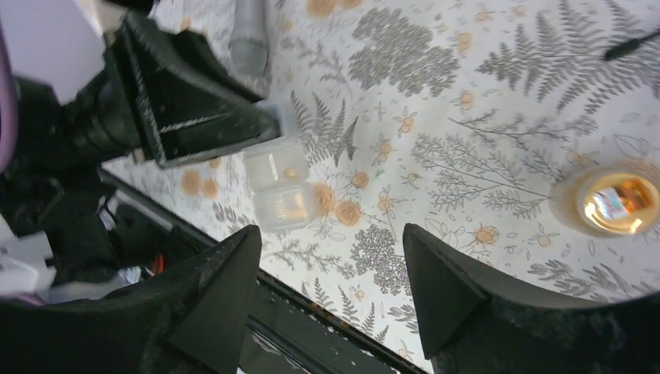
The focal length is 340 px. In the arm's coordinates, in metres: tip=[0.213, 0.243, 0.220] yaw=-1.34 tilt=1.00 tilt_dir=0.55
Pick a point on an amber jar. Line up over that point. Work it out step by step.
Amber jar: pixel (619, 199)
Spot straight below the gripper: (428, 217)
Offset right in the image ≈ 0.131 m
Offset up in the image ≈ 0.015 m
Image right, in the arm's axes = (cos(yaw), sin(yaw)) = (cos(-1.34), sin(-1.34)) = (0.229, -0.973)
Image up, in the arm's axes = (-sin(yaw), cos(yaw)) = (0.973, 0.229)
Move = offset right * image right + offset up * image up = 0.131 * (0.229, -0.973) + 0.015 * (0.973, 0.229) = (0.045, -0.124) m
Target = tip + move = (0.213, 0.243) + (0.045, -0.124) = (0.258, 0.119) m
Distance to move = sqrt(0.045^2 + (-0.124)^2) = 0.132 m
Already lined up (within 0.02 m)? 0.132 >= 0.02, so no
